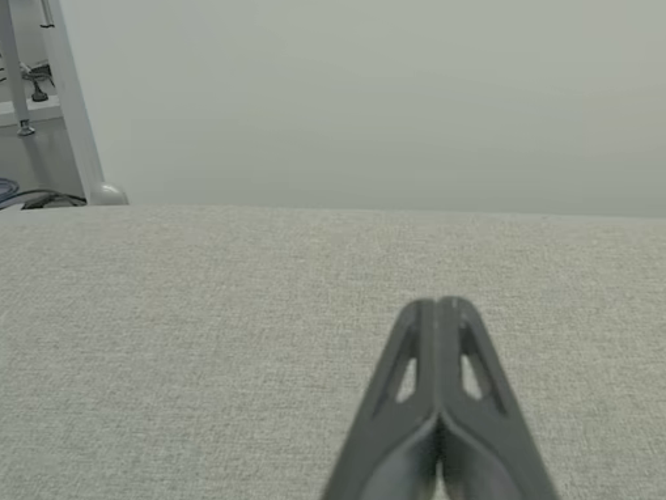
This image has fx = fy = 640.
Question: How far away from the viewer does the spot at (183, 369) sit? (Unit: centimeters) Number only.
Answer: 32.4

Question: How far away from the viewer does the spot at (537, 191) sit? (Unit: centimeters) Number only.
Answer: 69.1

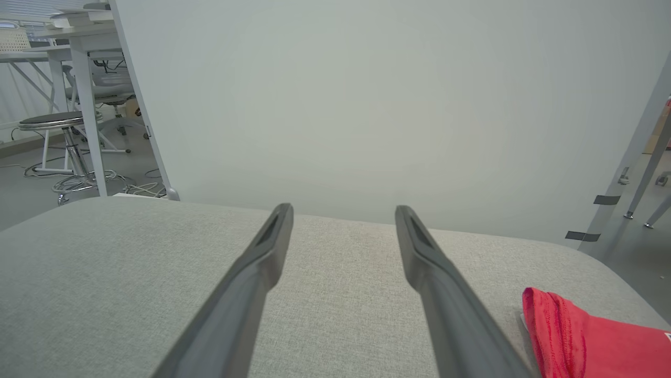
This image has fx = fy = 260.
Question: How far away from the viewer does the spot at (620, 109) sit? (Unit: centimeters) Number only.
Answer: 43.3

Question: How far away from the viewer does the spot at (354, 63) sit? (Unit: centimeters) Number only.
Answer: 53.7

